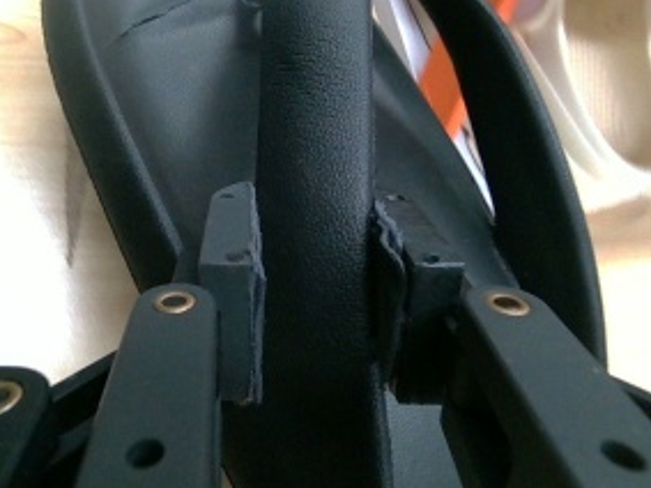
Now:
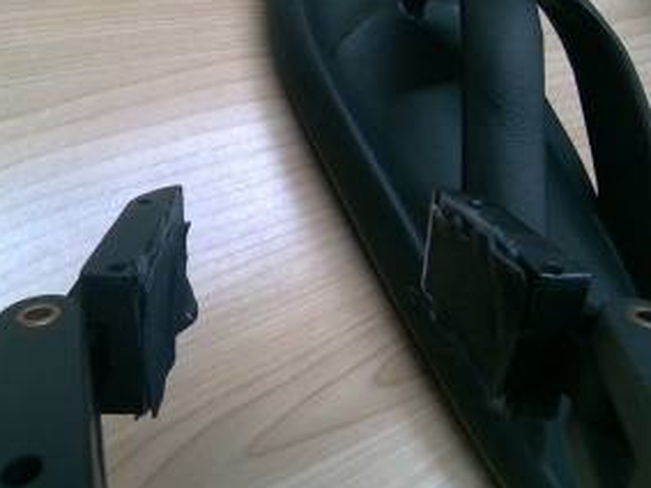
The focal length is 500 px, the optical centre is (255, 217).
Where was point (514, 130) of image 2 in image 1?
moved
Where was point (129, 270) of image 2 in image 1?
on the gripper
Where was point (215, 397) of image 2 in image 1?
out of view
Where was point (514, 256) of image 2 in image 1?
on the gripper
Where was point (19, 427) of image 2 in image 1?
on the gripper
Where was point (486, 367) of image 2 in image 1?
on the gripper
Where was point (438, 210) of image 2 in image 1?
on the gripper
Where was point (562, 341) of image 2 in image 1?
on the gripper
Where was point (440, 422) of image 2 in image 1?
out of view
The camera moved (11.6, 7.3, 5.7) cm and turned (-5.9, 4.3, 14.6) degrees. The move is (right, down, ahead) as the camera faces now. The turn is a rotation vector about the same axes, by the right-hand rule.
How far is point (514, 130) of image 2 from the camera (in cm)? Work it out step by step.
In image 1: it moved, so can't triangulate
Depth ≈ 15.1 cm
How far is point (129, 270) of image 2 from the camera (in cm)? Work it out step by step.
In image 1: it moves with the camera, so can't triangulate
Depth ≈ 7.2 cm
